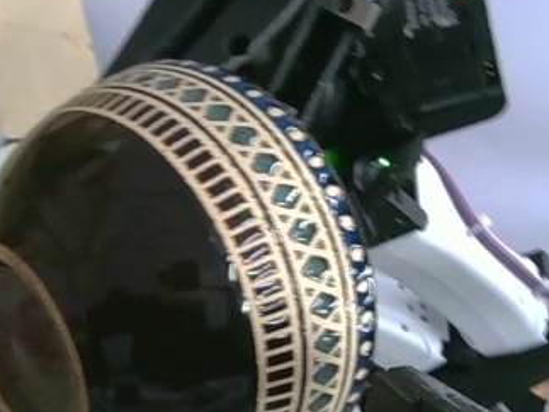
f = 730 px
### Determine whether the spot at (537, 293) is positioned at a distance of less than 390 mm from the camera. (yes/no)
no

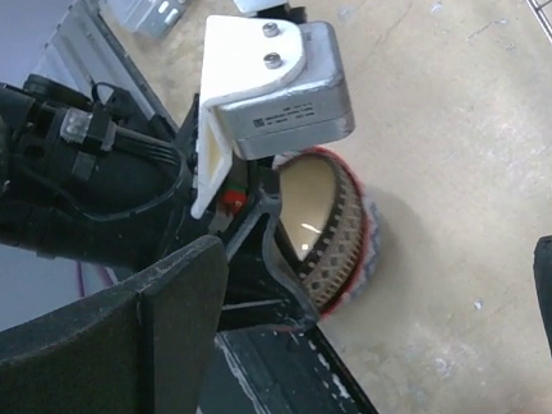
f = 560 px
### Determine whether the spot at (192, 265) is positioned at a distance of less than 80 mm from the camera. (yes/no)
no

